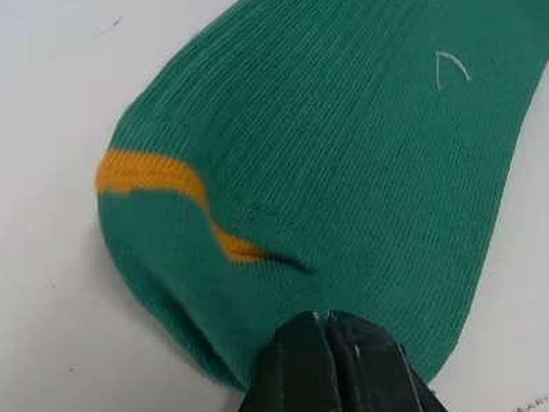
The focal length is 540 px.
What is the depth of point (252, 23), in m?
0.118
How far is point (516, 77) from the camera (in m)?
0.145
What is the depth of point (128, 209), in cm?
9.1
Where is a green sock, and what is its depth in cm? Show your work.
Location: (312, 160)
Edges: (168, 64), (497, 207)
Size in the image = sqrt((497 - 168)^2 + (207 - 64)^2) = 359 px
Real size ≈ 7.9 cm
Distance = focal length * real size / size in the image = 540 * 7.9 / 359 = 11.9 cm
